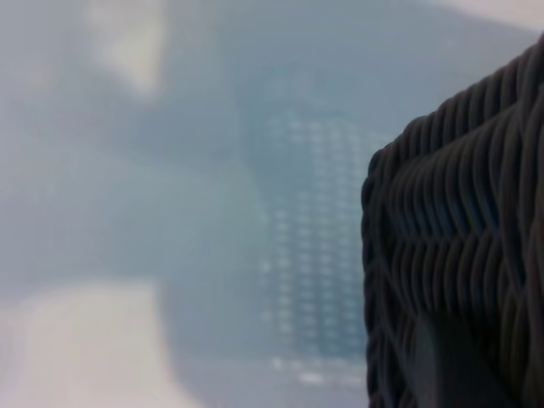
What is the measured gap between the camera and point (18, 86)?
0.227 metres

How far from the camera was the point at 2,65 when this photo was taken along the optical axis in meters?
0.226

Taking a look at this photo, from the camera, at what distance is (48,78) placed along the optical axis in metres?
0.231

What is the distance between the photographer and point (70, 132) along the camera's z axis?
231mm

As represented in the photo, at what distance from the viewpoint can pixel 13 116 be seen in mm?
226
